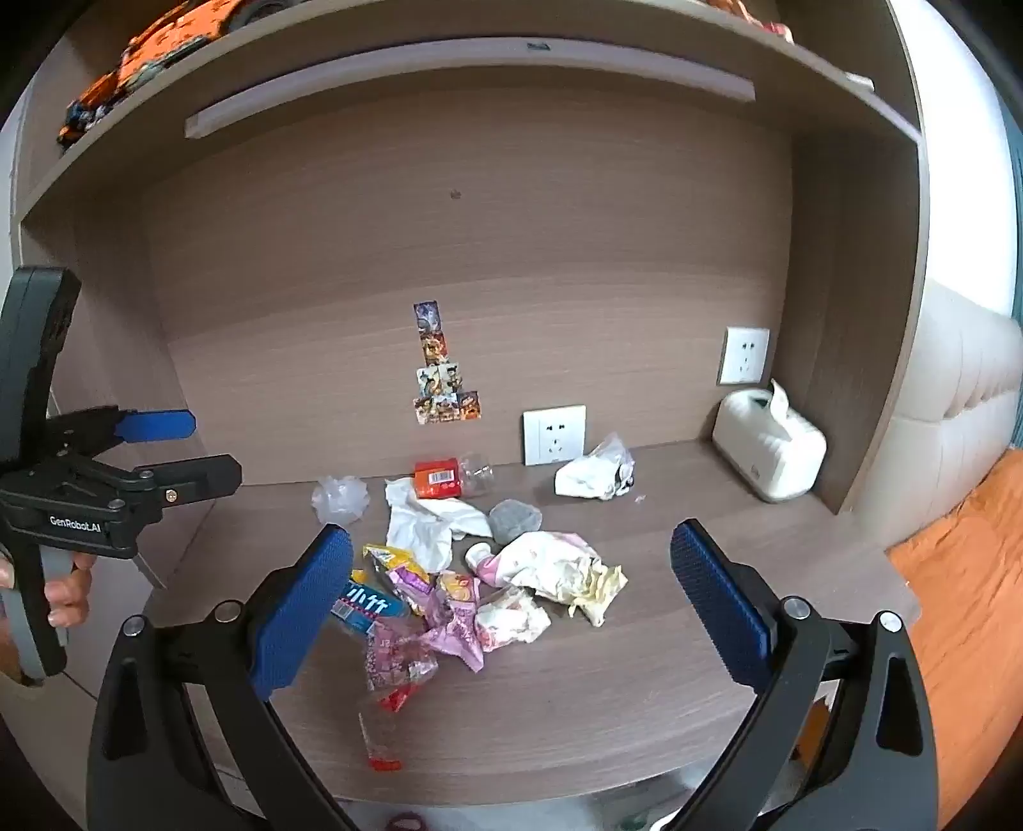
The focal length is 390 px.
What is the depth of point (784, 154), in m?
0.357
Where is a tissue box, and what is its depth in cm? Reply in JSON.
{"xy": [779, 454], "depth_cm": 40.8}
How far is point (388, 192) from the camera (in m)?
0.368
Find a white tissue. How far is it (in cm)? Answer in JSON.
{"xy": [424, 526], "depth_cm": 43.7}
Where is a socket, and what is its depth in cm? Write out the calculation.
Location: (552, 434)
Edge pixels: (524, 438), (584, 432)
Span in the image = sqrt((584 - 524)^2 + (438 - 432)^2) = 60 px
Real span: about 8.5 cm
Depth = focal length * real span / span in the image = 390 * 8.5 / 60 = 55.2 cm
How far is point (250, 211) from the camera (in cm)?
34.8
